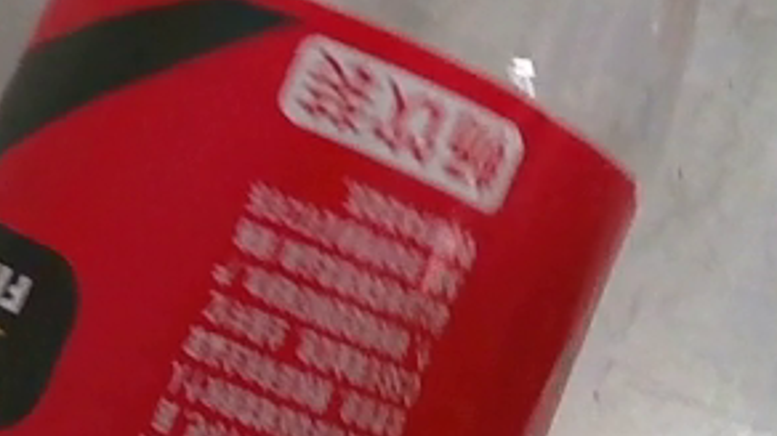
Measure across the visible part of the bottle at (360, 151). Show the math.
Physical size: about 5.7 cm
Opposite edges: (38, 24), (617, 253)
Size in pixels = sqrt((617 - 38)^2 + (253 - 24)^2) = 623 px
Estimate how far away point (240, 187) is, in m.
0.08
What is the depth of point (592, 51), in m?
0.17
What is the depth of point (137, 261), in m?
0.08
